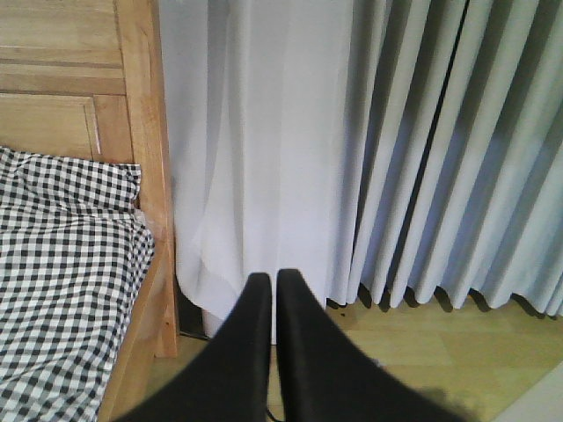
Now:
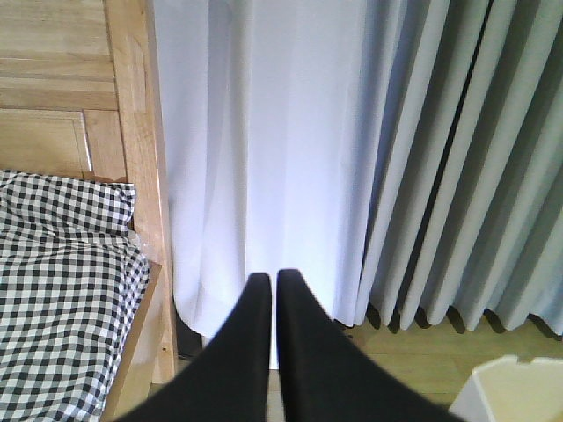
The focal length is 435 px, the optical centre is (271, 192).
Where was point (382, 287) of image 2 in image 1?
[372, 268]
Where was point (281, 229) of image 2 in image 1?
[277, 210]
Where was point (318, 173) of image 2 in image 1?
[310, 156]
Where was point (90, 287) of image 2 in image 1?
[102, 254]
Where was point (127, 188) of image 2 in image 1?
[134, 168]
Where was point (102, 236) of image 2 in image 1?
[111, 212]
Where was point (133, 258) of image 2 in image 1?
[139, 232]
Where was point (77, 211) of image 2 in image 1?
[88, 189]
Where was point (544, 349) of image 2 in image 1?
[527, 326]
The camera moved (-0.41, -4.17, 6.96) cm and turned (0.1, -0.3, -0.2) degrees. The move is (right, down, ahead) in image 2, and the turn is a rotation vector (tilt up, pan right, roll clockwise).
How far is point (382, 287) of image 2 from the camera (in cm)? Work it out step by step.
Match in image 1: (372, 268)
Lens distortion: small
With the camera's turn undone = (372, 268) rotated by (-0.1, 0.3, 0.2) degrees = (374, 269)
Parallax in y = 269 - 287 = -18 px
Pixels from centre = 269 - 192 = 77 px
Depth = (focal length × move down - pixels from centre × move ahead) / parallax = (435 × (-4.17) - 77 × 6.96) / (-18) = (-1813.95 - 535.92) / (-18) = -2349.87 / (-18) = 130.5 cm
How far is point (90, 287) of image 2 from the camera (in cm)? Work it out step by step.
Match in image 1: (102, 254)
Lens distortion: small
With the camera's turn undone = (102, 254) rotated by (-0.1, 0.3, 0.2) degrees = (104, 254)
Parallax in y = 254 - 287 = -33 px
Pixels from centre = 254 - 192 = 62 px
Depth = (focal length × move down - pixels from centre × move ahead) / parallax = (435 × (-4.17) - 62 × 6.96) / (-33) = (-1813.95 - 431.52) / (-33) = -2245.47 / (-33) = 68.0 cm
